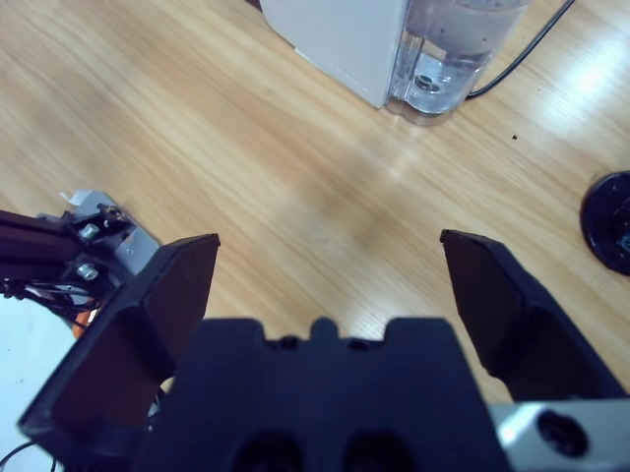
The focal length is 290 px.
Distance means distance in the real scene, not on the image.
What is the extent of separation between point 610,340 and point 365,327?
243 mm

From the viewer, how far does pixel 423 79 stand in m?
0.258

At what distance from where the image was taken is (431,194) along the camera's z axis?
0.310 metres

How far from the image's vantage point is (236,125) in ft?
1.088

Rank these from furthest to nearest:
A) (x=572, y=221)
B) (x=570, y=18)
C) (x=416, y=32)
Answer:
(x=570, y=18)
(x=572, y=221)
(x=416, y=32)

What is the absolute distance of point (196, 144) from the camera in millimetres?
332

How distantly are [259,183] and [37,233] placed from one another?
197 millimetres

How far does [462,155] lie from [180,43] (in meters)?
0.355

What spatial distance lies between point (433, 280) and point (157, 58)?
0.411 m

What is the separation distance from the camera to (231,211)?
320 millimetres

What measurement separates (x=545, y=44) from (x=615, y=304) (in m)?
0.291

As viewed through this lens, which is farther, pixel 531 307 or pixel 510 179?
pixel 510 179

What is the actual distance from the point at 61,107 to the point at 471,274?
1.591 ft

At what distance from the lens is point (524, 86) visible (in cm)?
31.6

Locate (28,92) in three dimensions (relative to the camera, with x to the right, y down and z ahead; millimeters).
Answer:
(-378, -202, 356)

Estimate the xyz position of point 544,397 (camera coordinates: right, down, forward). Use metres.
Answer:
(0.053, 0.035, 0.069)

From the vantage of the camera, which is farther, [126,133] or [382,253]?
[126,133]

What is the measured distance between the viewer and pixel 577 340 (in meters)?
0.062

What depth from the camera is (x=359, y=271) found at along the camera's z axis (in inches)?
12.05

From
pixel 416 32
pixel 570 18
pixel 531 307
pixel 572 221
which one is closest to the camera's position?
pixel 531 307

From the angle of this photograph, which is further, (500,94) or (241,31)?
(241,31)

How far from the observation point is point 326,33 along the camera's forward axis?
27.7cm

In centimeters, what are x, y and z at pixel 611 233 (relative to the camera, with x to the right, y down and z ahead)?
(28.6, -1.7, 28.3)
